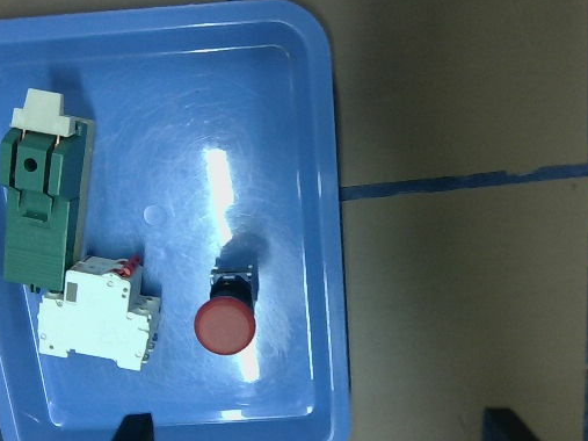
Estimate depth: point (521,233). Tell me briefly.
Relative to the camera, point (521,233) sits at a depth of 40.1 cm.
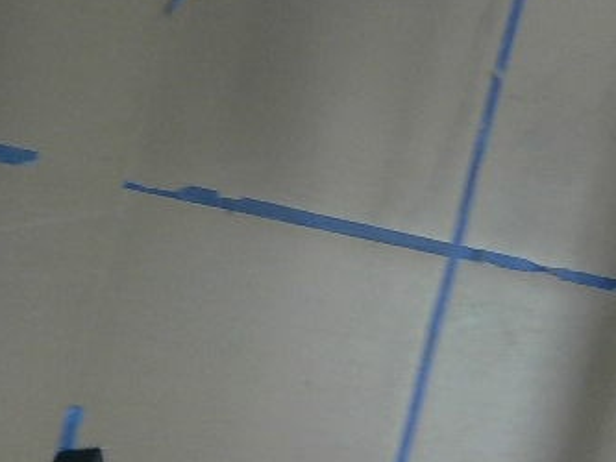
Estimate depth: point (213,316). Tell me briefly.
Relative to the camera, point (213,316) sits at a depth of 53.7 cm.
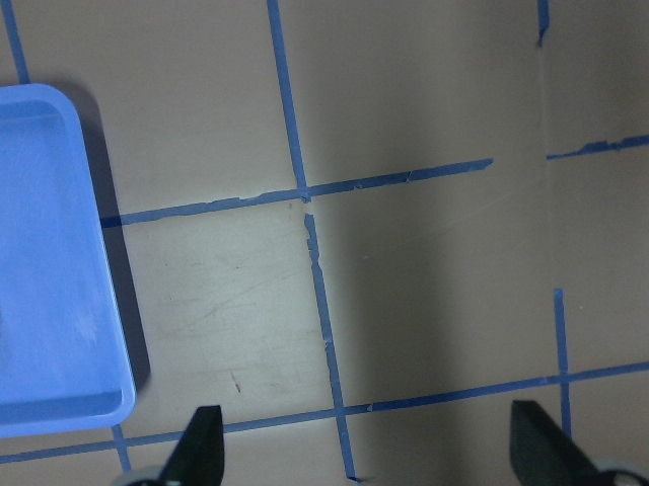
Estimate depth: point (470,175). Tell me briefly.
Relative to the camera, point (470,175) sits at a depth of 45.6 cm.
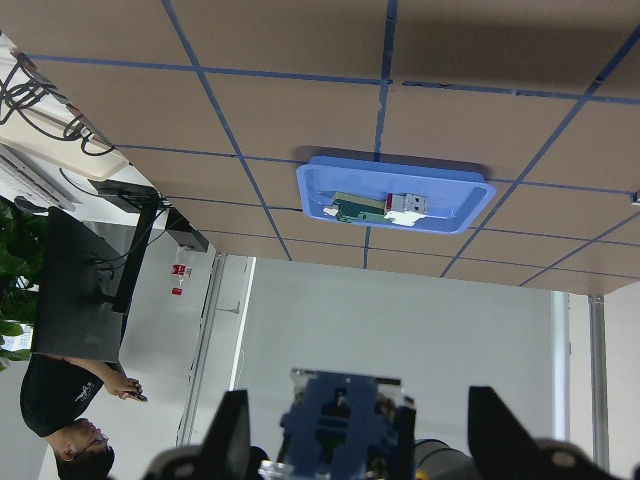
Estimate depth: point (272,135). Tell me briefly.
Relative to the camera, point (272,135) sits at a depth of 73.4 cm.
